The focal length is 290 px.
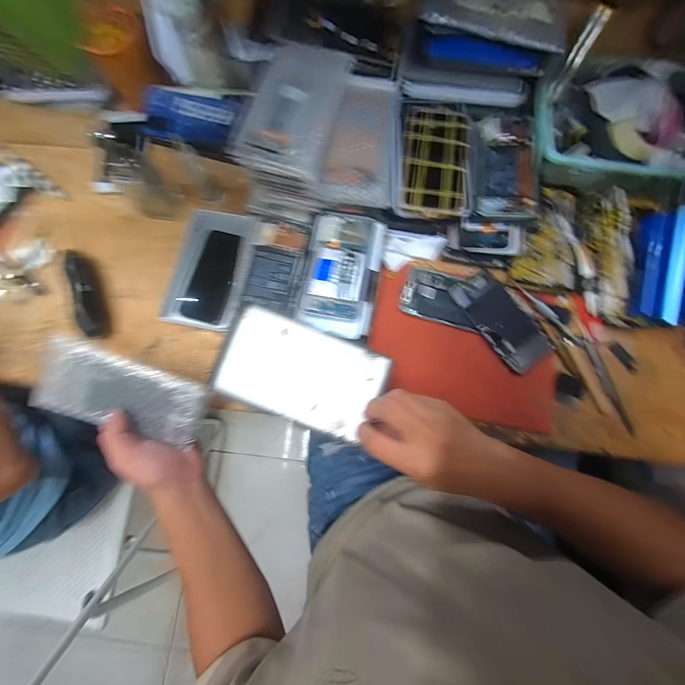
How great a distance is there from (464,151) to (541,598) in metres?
0.497

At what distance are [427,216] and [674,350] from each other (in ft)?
1.227

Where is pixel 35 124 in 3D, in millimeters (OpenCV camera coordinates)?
(-498, -354, 474)

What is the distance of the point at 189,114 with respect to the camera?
0.429 meters

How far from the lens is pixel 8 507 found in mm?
434

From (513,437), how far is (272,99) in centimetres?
50.2

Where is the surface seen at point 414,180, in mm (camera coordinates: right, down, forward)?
(95, -214, 386)

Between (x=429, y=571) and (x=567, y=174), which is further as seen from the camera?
(x=567, y=174)

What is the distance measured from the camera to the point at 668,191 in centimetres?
36.9

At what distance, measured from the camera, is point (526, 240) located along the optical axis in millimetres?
415

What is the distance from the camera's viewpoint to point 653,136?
0.395 metres

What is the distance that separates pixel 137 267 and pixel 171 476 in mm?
305

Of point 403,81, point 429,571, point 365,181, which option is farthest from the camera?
point 403,81

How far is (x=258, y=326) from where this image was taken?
12.60 inches

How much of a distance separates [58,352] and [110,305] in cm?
13.2

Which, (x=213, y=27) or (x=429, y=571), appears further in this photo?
(x=213, y=27)

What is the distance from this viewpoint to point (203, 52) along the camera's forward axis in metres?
0.416

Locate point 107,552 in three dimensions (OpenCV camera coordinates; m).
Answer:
(-0.485, 0.434, 0.604)

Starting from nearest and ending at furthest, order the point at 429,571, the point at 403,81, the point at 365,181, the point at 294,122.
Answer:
the point at 429,571 → the point at 294,122 → the point at 365,181 → the point at 403,81

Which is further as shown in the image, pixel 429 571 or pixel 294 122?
pixel 294 122

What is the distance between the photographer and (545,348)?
0.389 meters

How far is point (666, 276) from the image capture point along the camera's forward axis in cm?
37.9

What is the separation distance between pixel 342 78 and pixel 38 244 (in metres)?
0.488
